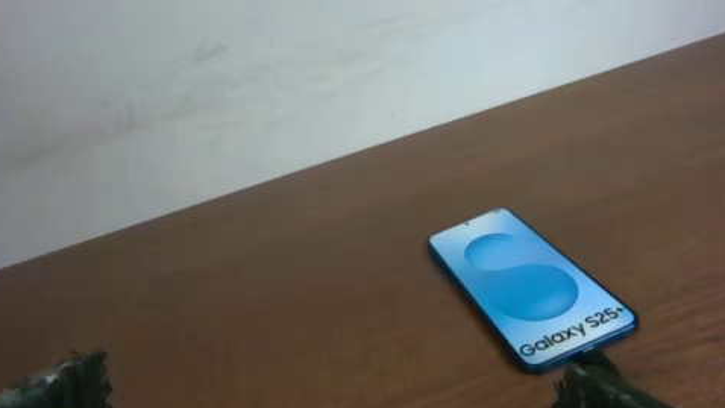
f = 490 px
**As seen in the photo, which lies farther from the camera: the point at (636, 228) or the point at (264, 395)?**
The point at (636, 228).

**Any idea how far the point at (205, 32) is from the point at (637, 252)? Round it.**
18 in.

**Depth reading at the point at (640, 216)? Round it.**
15 in.

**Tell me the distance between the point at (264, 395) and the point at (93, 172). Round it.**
16 in.

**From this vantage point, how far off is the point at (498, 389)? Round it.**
11 in.

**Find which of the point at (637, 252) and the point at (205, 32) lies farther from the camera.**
The point at (205, 32).

